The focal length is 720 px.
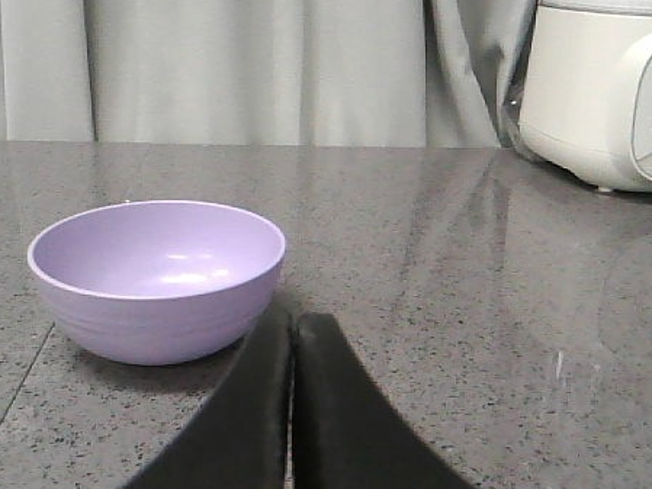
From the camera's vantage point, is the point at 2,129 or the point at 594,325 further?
the point at 2,129

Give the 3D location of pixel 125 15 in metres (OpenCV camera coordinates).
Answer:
(-0.220, -0.252, 0.775)

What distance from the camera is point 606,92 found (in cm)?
65.3

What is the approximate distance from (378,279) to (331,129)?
38.0cm

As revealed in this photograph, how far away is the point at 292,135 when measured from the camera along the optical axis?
836mm

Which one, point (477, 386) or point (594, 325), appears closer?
point (477, 386)

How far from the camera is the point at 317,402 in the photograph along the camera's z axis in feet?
0.30

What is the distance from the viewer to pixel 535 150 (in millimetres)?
774

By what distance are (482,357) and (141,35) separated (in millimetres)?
555

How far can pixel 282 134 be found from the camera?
2.741 ft

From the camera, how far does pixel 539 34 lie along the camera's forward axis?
0.74 metres

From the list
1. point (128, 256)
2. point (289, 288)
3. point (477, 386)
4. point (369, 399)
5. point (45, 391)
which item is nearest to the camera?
point (369, 399)

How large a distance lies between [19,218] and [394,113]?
43.5cm

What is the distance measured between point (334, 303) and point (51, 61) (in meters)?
0.49

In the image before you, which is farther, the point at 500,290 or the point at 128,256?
the point at 500,290

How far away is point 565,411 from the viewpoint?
0.37m

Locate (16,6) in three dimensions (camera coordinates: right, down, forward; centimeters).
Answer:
(-32.5, -25.1, 73.9)

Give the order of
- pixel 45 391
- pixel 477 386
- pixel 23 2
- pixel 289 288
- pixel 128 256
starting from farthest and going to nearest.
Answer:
pixel 23 2
pixel 289 288
pixel 128 256
pixel 477 386
pixel 45 391

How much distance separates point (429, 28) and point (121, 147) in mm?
372

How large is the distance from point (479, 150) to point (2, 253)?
21.36 inches

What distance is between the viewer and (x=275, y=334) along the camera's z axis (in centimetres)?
10.9

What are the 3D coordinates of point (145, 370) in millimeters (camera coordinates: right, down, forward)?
(-93, 65, 378)

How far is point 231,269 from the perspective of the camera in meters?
0.44
